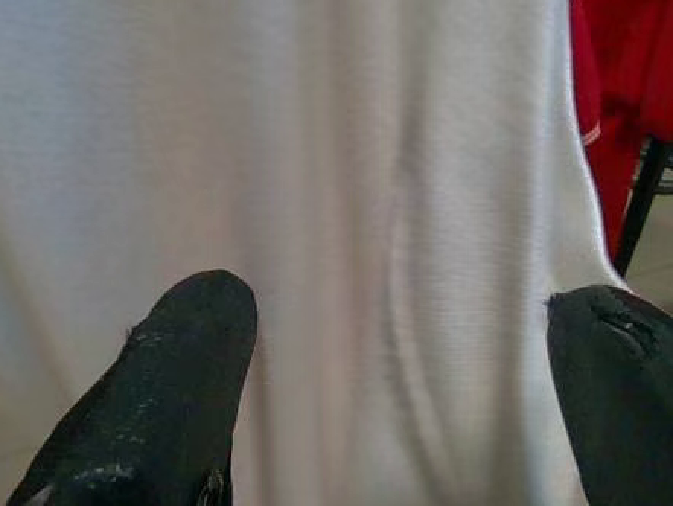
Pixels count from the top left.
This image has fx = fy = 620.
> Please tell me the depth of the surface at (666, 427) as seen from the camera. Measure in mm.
66 millimetres, roughly.
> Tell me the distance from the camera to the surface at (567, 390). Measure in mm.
Its depth is about 91 millimetres.
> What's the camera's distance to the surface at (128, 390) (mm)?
67 millimetres or so.
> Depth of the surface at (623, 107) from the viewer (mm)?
About 730 millimetres from the camera.
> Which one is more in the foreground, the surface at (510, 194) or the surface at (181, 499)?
Should be the surface at (181, 499).
